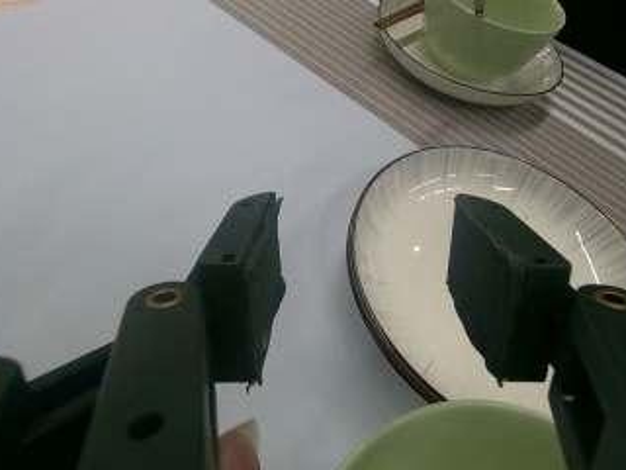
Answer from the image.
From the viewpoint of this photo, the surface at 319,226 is 26.3 cm away.
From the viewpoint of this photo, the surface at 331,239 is 25.8 cm away.
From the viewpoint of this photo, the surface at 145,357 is 6.2 cm away.
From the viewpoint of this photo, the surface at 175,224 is 24.6 cm away.
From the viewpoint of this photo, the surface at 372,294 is 21.4 cm away.
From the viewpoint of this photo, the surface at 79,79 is 30.3 cm away.
